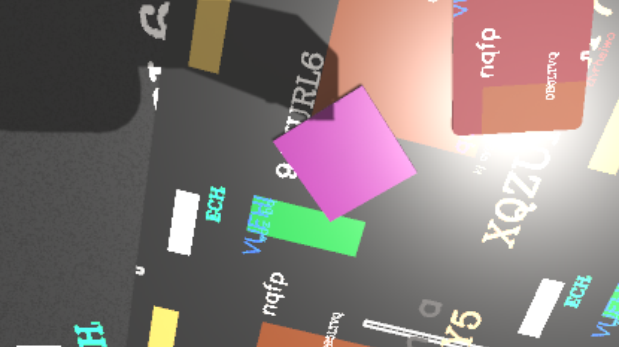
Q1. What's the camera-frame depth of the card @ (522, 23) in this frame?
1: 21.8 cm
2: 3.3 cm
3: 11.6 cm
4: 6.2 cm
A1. 1

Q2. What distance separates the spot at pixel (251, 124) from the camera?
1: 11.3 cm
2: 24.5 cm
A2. 2

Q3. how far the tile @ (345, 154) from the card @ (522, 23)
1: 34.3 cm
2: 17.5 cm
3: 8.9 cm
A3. 3

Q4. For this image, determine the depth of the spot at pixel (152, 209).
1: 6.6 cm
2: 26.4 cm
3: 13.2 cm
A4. 2

